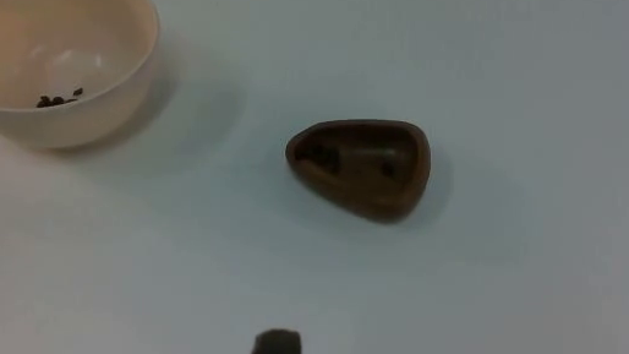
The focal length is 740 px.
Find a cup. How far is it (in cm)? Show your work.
Pixel: (361, 167)
Endpoints: (289, 167), (430, 173)
Size in pixels = sqrt((430 - 289)^2 + (173 - 167)^2) = 141 px
Physical size: about 9.0 cm
Depth = focal length * physical size / size in pixels = 740 * 9.0 / 141 = 47.2 cm
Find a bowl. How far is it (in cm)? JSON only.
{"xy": [48, 55], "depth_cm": 56.1}
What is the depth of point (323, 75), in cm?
56.6
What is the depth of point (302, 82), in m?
0.560
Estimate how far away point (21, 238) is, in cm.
47.0
